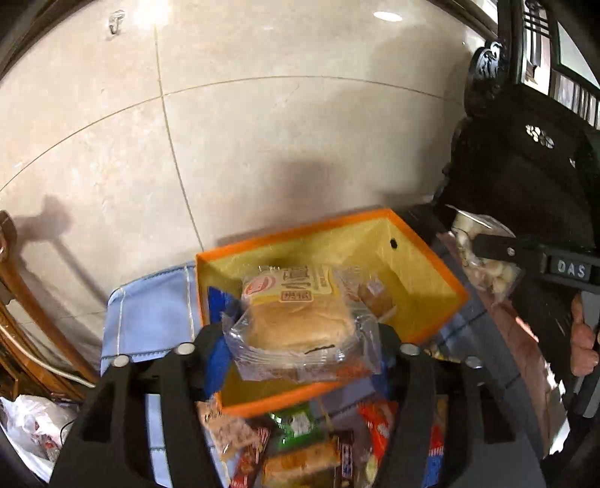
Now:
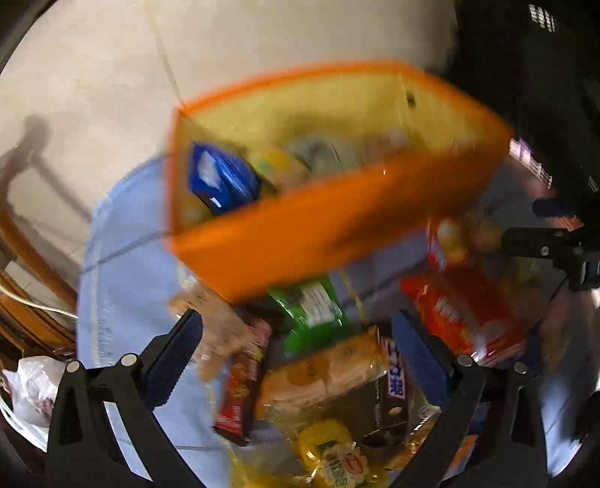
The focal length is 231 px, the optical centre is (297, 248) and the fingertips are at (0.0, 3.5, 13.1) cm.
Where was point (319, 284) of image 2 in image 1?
[303, 412]
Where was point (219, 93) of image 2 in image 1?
[232, 246]
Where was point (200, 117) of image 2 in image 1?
[216, 262]
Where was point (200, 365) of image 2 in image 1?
[221, 452]
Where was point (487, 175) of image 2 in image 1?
[448, 316]
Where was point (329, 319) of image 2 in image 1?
[307, 432]
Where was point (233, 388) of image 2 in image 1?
[243, 466]
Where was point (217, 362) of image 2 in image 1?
[233, 451]
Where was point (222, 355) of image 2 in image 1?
[236, 447]
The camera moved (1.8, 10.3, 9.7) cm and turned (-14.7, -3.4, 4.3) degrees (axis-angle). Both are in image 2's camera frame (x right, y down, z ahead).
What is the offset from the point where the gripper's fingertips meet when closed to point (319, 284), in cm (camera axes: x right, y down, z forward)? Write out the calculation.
Same point in image 1: (303, 412)
Lens distortion: too large to triangulate
Depth ≈ 18.9 cm
Right of the camera = (x − centre x) × depth ÷ focal length = (319 − 297) × 18.9 ÷ 231 = 1.8 cm
Down from the camera = (y − centre y) × depth ÷ focal length = (284 − 248) × 18.9 ÷ 231 = 2.9 cm
From the fingertips = (right, down, depth) − fingertips = (1.8, 2.9, 18.9) − (0.0, 3.5, 13.1) = (1.8, -0.6, 5.8) cm
Is that point where the fingertips would close? no
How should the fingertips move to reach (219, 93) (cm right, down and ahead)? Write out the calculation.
Same point in image 1: (232, 246)
Lens distortion: too large to triangulate
Depth ≈ 21.6 cm
Right of the camera ≈ -9.1 cm
Down from the camera ≈ -18.3 cm
From the fingertips = (right, down, depth) − fingertips = (-9.1, -18.3, 21.6) − (0.0, 3.5, 13.1) = (-9.1, -21.8, 8.5) cm
Is that point where the fingertips would close? no
